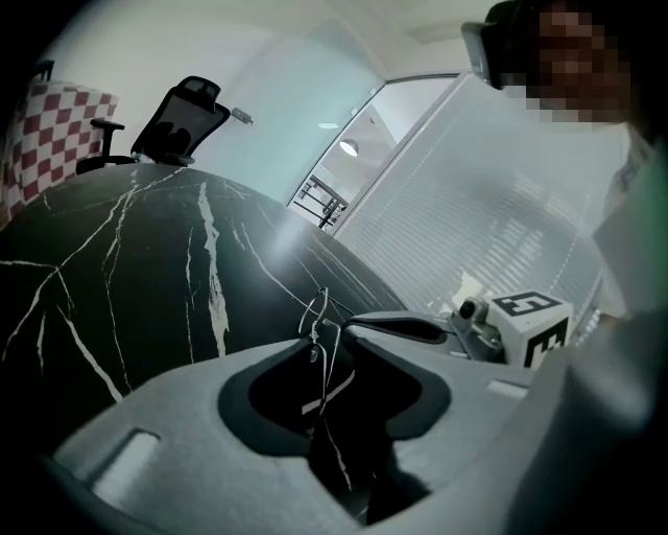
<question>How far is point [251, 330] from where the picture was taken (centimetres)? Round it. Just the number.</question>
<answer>12</answer>
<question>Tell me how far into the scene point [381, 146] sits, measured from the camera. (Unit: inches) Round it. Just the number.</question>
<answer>101</answer>
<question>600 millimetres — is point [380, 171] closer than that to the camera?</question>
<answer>no</answer>
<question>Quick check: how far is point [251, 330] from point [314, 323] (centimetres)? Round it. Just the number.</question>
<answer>8</answer>
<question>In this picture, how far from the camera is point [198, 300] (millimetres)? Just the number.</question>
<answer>103</answer>
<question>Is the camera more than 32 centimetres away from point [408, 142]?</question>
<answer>yes</answer>
